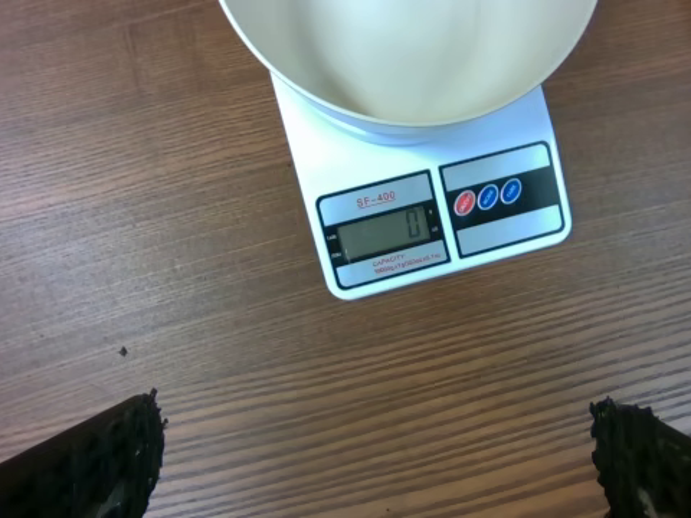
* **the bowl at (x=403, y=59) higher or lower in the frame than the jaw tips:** Higher
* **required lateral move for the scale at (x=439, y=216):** Right
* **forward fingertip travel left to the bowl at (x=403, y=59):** 21 centimetres
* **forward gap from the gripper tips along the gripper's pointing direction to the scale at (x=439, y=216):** 19 centimetres
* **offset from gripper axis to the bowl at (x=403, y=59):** Right: 1 centimetre; up: 6 centimetres
